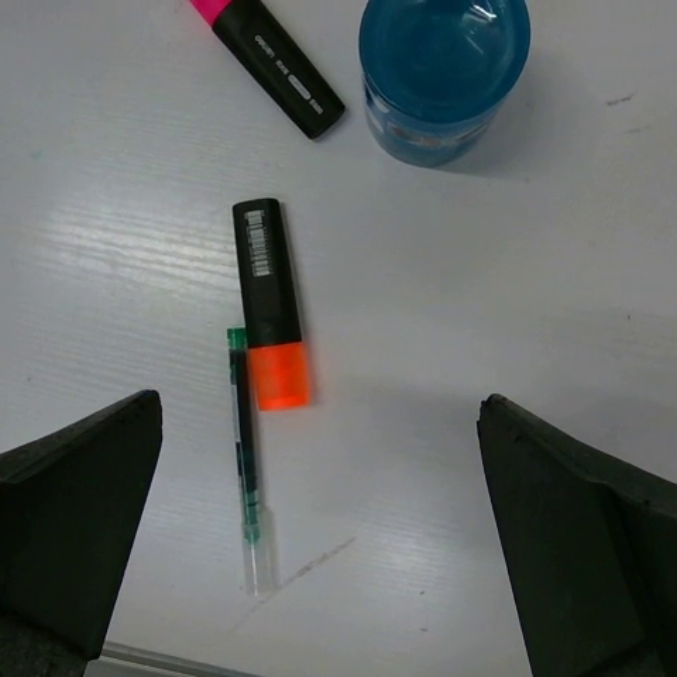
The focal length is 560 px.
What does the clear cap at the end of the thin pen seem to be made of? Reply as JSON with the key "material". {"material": "plastic"}
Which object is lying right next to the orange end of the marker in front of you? A thin pen with green parts and a clear cap is lying right next to it.
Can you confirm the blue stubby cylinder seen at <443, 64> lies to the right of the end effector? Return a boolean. True
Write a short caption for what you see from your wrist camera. Stationery and a container on a white table
